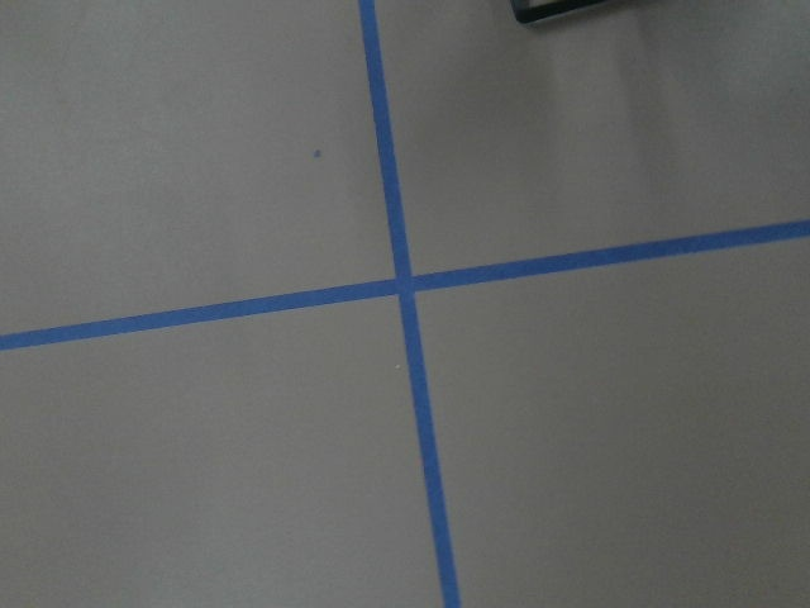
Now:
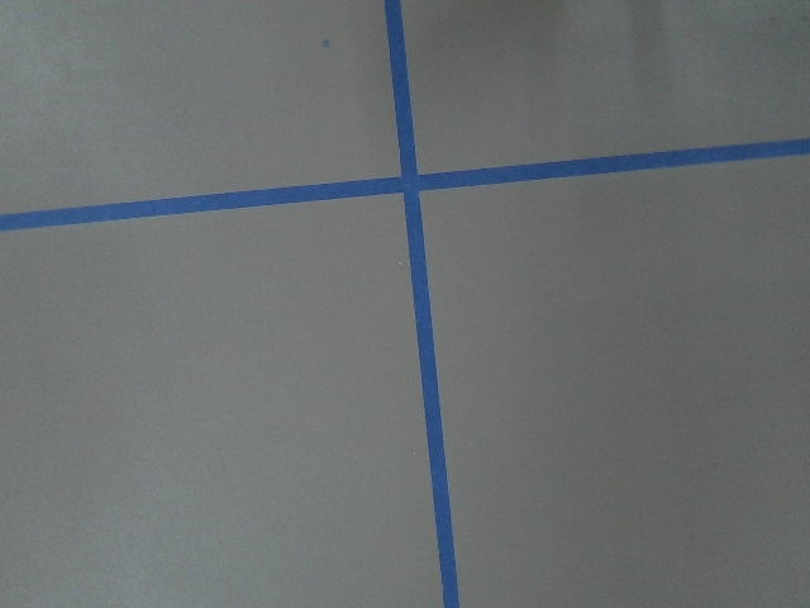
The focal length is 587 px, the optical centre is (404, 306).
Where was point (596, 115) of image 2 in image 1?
[597, 205]
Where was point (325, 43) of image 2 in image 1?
[318, 153]
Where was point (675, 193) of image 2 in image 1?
[692, 281]
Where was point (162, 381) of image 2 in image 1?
[163, 493]
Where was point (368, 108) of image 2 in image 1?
[360, 212]
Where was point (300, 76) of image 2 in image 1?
[294, 186]
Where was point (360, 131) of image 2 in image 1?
[352, 235]
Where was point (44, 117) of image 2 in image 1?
[63, 239]
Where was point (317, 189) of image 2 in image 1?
[311, 295]
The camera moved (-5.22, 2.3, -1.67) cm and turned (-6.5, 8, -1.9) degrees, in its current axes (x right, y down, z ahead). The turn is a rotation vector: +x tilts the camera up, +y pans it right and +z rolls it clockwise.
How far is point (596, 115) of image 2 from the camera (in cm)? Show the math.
Match in image 1: (597, 205)
Lens distortion: small
With the camera's turn undone = (597, 205) rotated by (6.5, -8, 1.9) degrees = (517, 145)
Disparity in x = 517 − 596 = -79 px
Pixels from centre = 517 − 404 = 113 px
Depth = (focal length × move right − pixels from centre × move ahead) ÷ disparity = (587 × (-5.22) − 113 × (-1.67)) ÷ (-79) = (-3064.14 − (-188.71)) ÷ (-79) = -2875.43 ÷ (-79) = 36.4 cm
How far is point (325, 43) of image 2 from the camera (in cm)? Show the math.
Match in image 1: (318, 153)
Lens distortion: small
With the camera's turn undone = (318, 153) rotated by (6.5, -8, 1.9) degrees = (234, 69)
Disparity in x = 234 − 325 = -91 px
Pixels from centre = 234 − 404 = -170 px
Depth = (focal length × move right − pixels from centre × move ahead) ÷ disparity = (587 × (-5.22) − (-170) × (-1.67)) ÷ (-91) = (-3064.14 − 283.9) ÷ (-91) = -3348.04 ÷ (-91) = 36.8 cm
